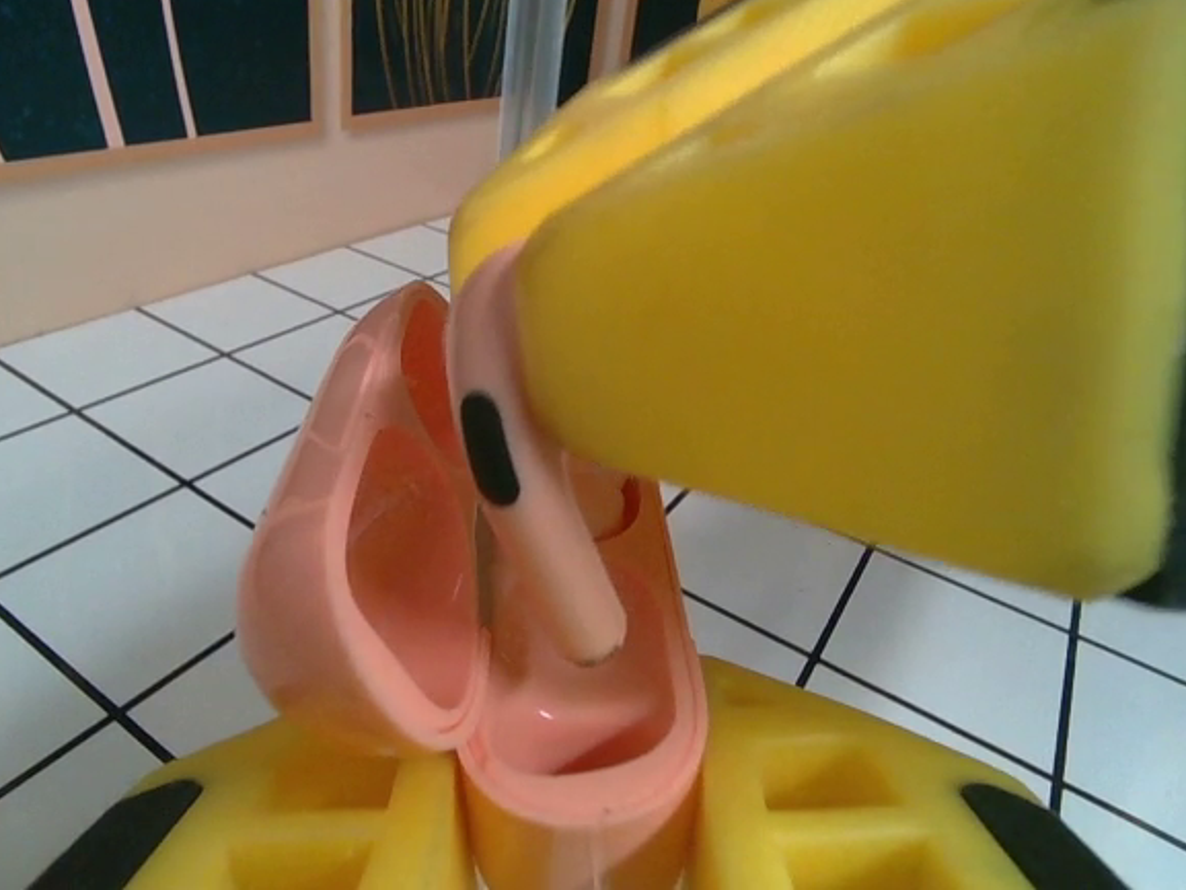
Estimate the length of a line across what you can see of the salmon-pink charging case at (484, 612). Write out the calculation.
Physical span: about 4.3 cm
Edge pixels: (295, 447), (692, 795)
Span in the image = sqrt((692 - 295)^2 + (795 - 447)^2) = 528 px
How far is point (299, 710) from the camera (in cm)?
6.0
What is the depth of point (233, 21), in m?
0.562
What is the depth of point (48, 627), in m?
0.324
